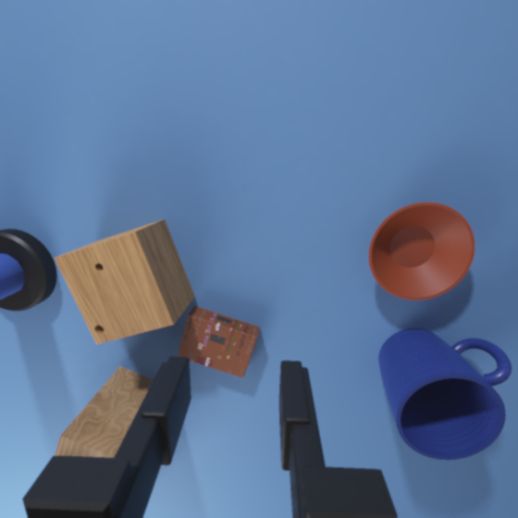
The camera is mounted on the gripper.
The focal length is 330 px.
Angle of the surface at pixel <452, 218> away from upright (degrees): 44°
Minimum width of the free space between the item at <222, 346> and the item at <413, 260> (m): 0.129 m
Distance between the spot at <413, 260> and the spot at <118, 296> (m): 0.276 m
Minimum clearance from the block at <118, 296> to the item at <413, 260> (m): 0.181 m
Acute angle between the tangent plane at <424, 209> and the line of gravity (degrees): 45°
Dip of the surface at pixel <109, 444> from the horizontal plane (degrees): 90°
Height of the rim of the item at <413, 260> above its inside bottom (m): 0.022 m
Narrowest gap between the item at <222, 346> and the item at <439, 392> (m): 0.128 m
